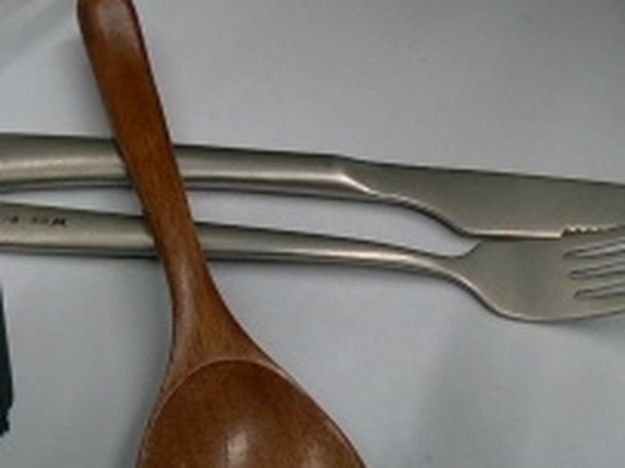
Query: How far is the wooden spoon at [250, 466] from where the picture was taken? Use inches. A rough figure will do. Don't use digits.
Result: four inches
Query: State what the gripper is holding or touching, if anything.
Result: Nothing that can be seen.
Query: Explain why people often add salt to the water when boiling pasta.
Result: Salt seasons the pasta as it cooks, giving it more flavour.
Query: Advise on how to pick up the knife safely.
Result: Grip its handle, not the blade.
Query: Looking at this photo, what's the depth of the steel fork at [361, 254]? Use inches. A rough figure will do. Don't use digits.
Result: six inches
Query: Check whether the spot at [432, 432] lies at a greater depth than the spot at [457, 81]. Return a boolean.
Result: false
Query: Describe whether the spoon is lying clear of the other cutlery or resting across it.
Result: The spoon is resting across the handles of the other cutlery.
